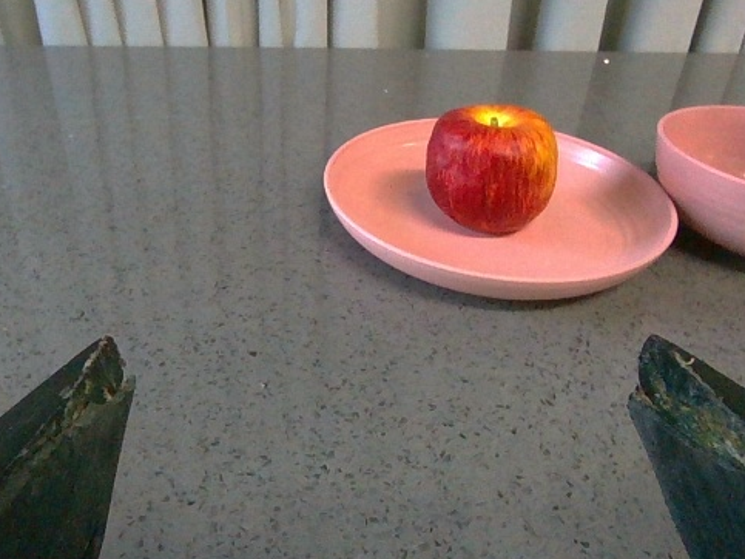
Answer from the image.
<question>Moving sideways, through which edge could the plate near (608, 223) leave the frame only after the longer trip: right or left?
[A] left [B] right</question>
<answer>[A]</answer>
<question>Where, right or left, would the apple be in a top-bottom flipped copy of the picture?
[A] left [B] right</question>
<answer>[B]</answer>
